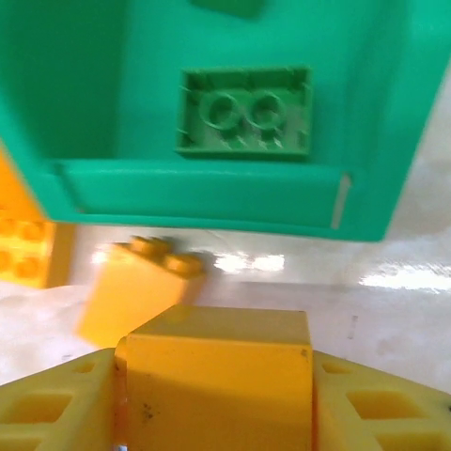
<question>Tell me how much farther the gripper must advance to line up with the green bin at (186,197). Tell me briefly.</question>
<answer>45 millimeters or so.</answer>
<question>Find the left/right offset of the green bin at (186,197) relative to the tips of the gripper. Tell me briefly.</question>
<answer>Roughly 7 millimeters to the left.</answer>
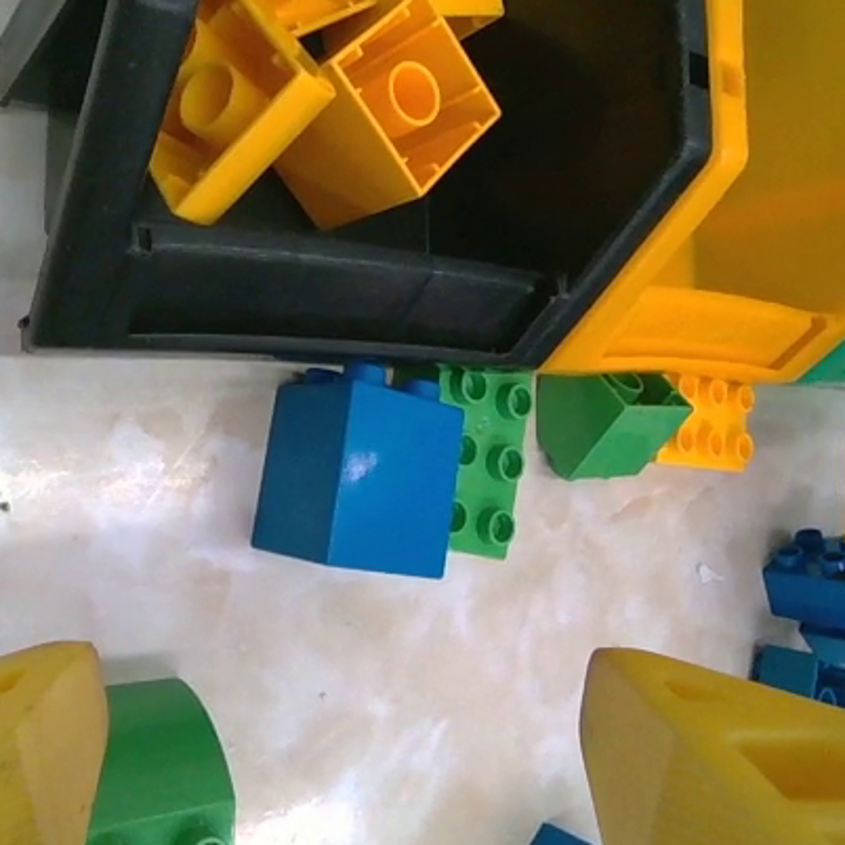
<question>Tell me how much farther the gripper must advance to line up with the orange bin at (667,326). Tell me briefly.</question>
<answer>132 millimeters or so.</answer>
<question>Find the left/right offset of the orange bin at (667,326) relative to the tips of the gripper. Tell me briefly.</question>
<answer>Roughly 84 millimeters to the right.</answer>
